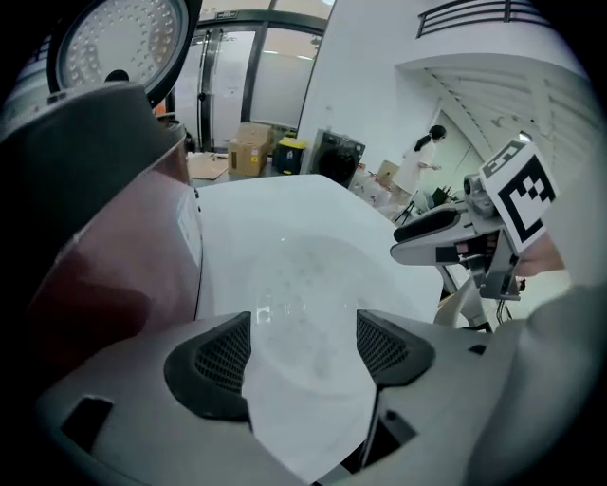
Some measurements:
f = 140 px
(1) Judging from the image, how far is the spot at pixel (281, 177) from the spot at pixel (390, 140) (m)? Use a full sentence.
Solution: The spot at pixel (390, 140) lies at a distance from the spot at pixel (281, 177) of about 2.831 m.
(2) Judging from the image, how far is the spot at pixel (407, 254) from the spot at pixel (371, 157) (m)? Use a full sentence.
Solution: The spot at pixel (371, 157) lies at a distance from the spot at pixel (407, 254) of about 2.941 m.
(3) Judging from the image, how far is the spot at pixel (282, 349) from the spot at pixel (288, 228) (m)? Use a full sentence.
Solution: The spot at pixel (288, 228) lies at a distance from the spot at pixel (282, 349) of about 0.221 m.
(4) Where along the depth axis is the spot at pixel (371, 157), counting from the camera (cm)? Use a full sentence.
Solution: Seen from the camera, the spot at pixel (371, 157) lies at a depth of 232.3 cm.
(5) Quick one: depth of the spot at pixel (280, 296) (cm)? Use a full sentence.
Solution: The spot at pixel (280, 296) has a depth from the camera of 19.6 cm.
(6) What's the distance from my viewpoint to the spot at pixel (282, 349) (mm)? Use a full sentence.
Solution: The camera sees the spot at pixel (282, 349) at a depth of 148 mm.
